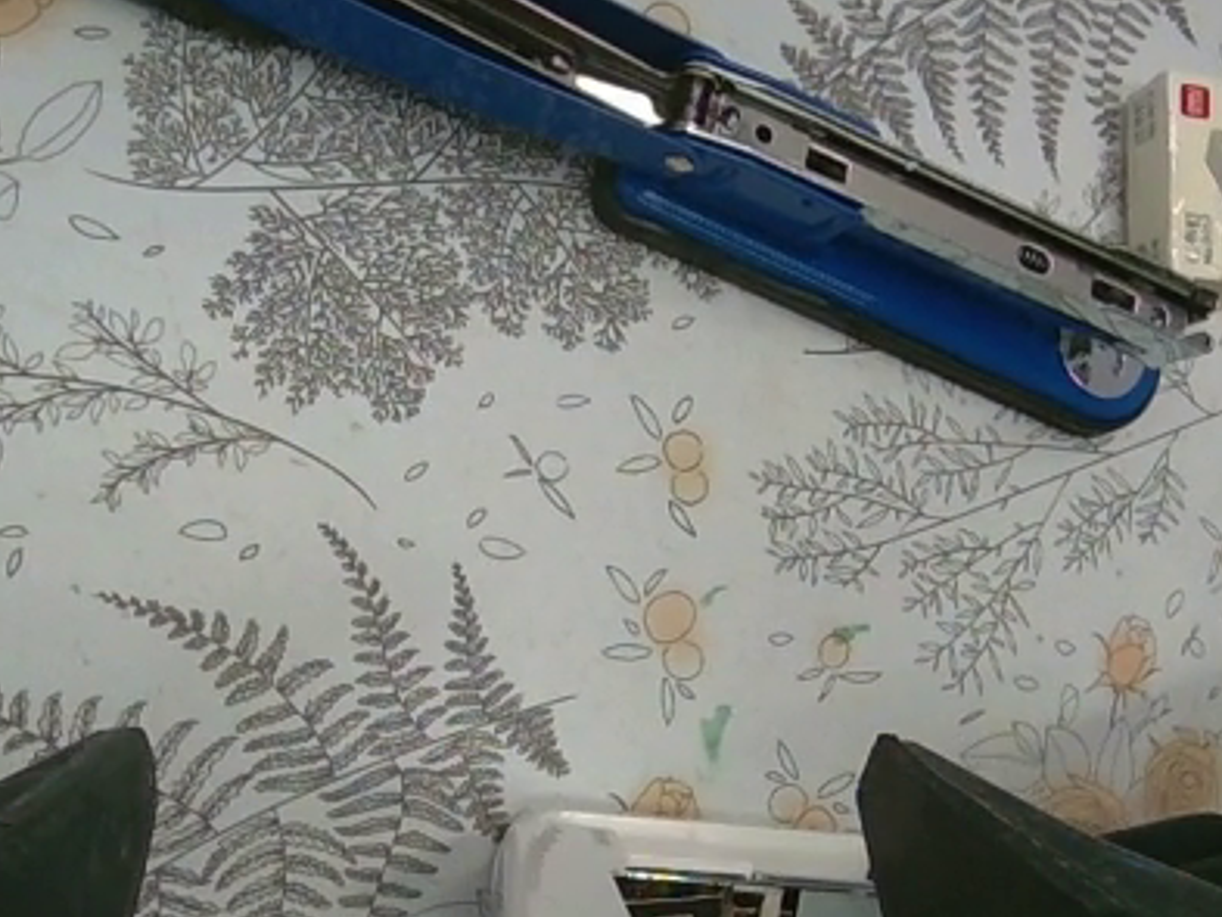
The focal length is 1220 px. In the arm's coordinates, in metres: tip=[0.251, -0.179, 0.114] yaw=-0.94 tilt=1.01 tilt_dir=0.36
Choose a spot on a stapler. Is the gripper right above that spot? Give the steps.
Stapler: at (726, 169)
Spot straight below the gripper: (321, 746)
Gap right in the image: about 0.073 m
Gap up in the image: about 0.115 m
Image right, in the arm's axes = (cos(yaw), sin(yaw)) = (cos(-0.94), sin(-0.94)) = (0.590, -0.808)
Image up, in the arm's axes = (-sin(yaw), cos(yaw)) = (0.808, 0.590)
Move = gap right * image right + gap up * image up = 0.073 * (0.590, -0.808) + 0.115 * (0.808, 0.590) = (0.136, 0.009) m
Target = tip + move = (0.251, -0.179) + (0.136, 0.009) = (0.387, -0.170) m
Length of the move = sqrt(0.136^2 + 0.009^2) = 0.136 m
Lined up (within 0.02 m)? 0.136 >= 0.02, so no
